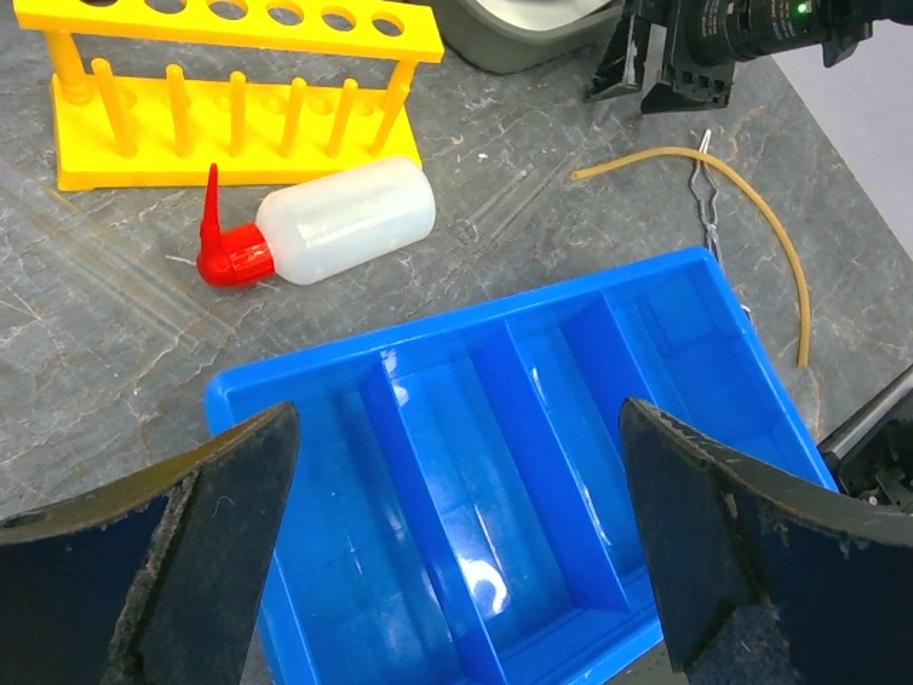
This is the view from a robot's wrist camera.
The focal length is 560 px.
In image terms, the vertical direction the bottle must move to reach the blue divided bin at pixel column 518, row 500 is down.
Keeping the gripper fixed, to line up with it the bottle would have to be pushed in this view to the right.
With respect to the bottle, the blue divided bin at pixel column 518, row 500 is positioned to the right in the frame.
